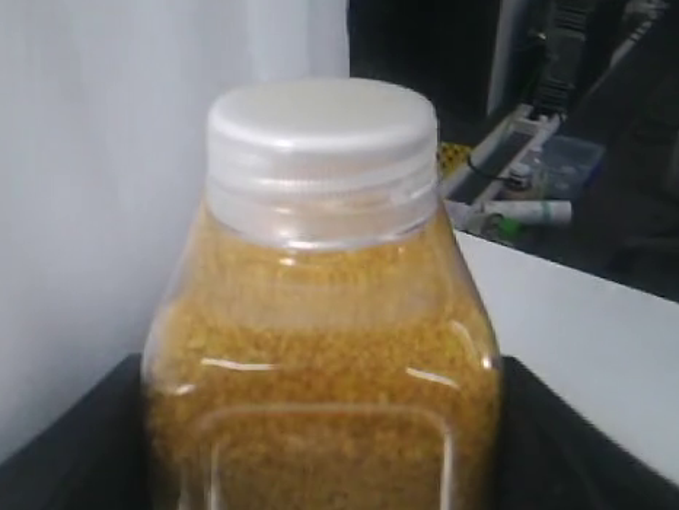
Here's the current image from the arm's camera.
Q: In terms of distance from the camera, by what margin does the spot at 628,354 exceed the spot at 86,0?
1) 5.1 inches 2) 13.2 inches 3) 3.2 inches 4) 8.2 inches
A: 1)
Q: In terms of distance from the camera, by what margin does the spot at 574,344 exceed the spot at 332,353?
1) 26.6 inches 2) 4.7 inches 3) 14.9 inches 4) 8.4 inches
A: 1)
Q: In terms of distance from the camera, by what margin does the spot at 615,76 exceed the spot at 573,312?
1) 76.6 inches 2) 37.7 inches
A: 1)
Q: Can you tell how far the spot at 560,386 is from the camera?
1) 13.3 inches 2) 28.4 inches
A: 2)
Q: Give an estimate of the distance between the spot at 574,344 and the spot at 332,353.
1) 28.5 inches 2) 17.8 inches
A: 1)
Q: how far is it the spot at 86,0 to the spot at 628,354
1) 12.7 inches 2) 3.4 inches 3) 6.6 inches 4) 24.6 inches
A: 4)
